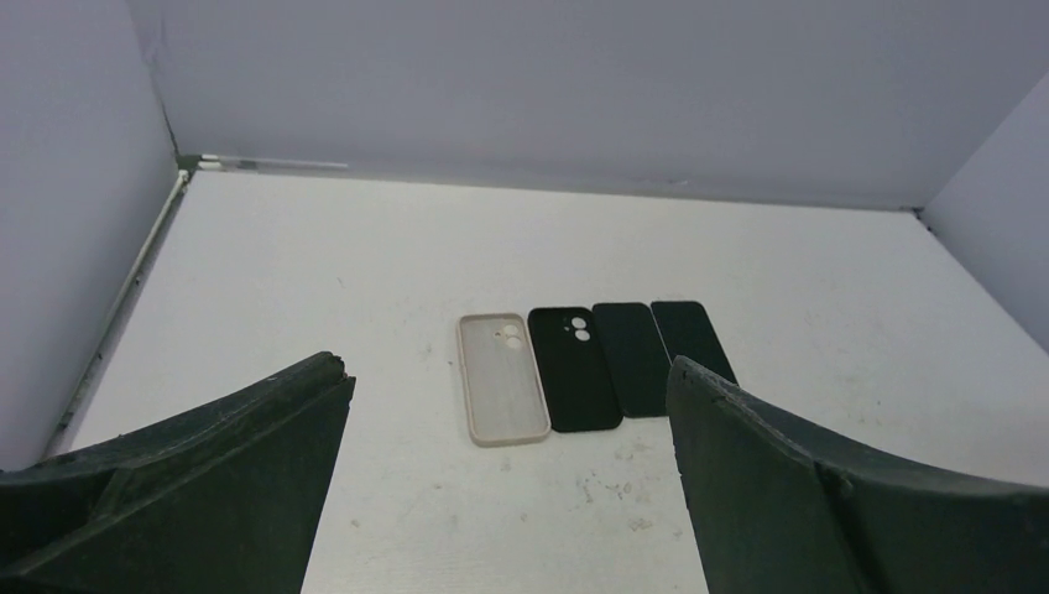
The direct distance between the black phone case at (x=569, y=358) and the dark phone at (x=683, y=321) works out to 16 cm.
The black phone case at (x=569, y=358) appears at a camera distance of 57 cm.
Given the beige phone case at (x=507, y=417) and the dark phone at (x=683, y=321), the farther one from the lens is the dark phone.
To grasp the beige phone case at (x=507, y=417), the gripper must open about 8 cm.
